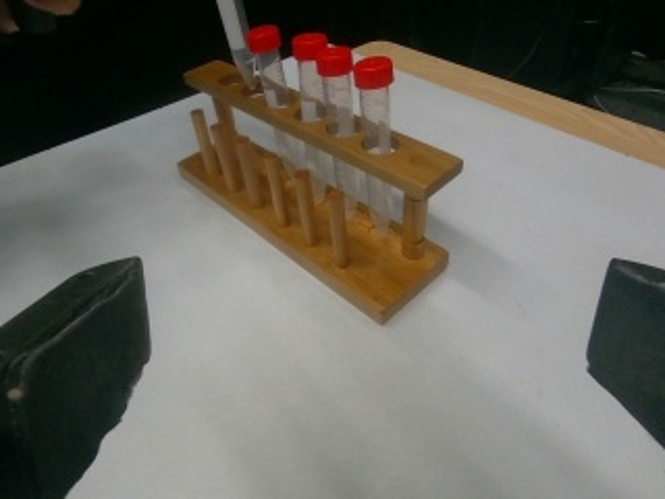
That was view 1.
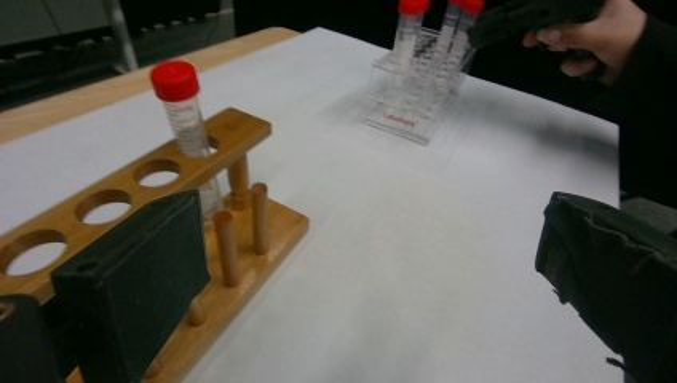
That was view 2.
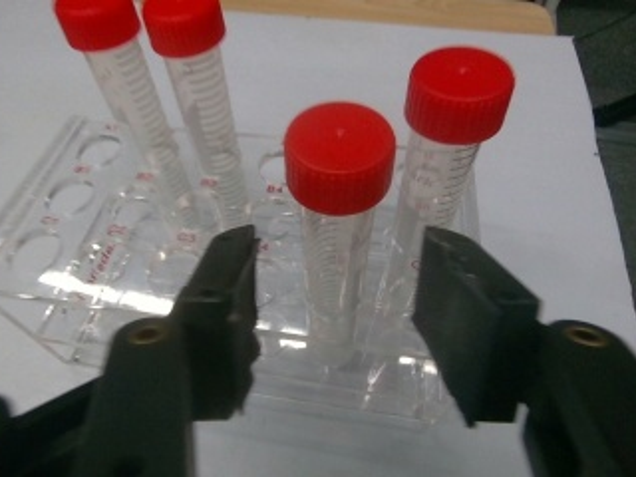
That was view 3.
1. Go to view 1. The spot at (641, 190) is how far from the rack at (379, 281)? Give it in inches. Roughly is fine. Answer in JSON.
{"value_in": 9}
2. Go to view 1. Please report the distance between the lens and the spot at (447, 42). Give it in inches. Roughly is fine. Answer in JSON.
{"value_in": 58}
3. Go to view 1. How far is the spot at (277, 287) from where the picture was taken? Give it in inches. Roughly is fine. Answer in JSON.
{"value_in": 12}
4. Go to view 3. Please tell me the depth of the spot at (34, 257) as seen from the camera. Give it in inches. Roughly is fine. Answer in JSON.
{"value_in": 5}
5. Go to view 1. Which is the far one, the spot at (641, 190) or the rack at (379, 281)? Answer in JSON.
{"value": "spot at (641, 190)"}
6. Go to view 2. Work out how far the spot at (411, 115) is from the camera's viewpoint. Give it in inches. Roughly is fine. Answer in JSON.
{"value_in": 15}
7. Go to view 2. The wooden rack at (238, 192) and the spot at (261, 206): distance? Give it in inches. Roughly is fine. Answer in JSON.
{"value_in": 2}
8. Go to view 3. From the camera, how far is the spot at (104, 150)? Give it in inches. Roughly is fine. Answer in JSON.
{"value_in": 6}
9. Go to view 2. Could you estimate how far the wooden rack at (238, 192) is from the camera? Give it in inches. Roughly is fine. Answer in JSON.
{"value_in": 10}
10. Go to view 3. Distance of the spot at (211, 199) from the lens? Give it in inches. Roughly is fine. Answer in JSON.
{"value_in": 6}
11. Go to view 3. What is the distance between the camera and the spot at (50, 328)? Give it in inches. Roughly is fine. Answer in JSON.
{"value_in": 8}
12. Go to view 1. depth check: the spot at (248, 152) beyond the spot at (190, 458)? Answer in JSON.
{"value": true}
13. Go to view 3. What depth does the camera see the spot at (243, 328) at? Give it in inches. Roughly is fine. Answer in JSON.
{"value_in": 3}
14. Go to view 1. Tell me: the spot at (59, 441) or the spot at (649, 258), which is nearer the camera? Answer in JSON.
{"value": "spot at (59, 441)"}
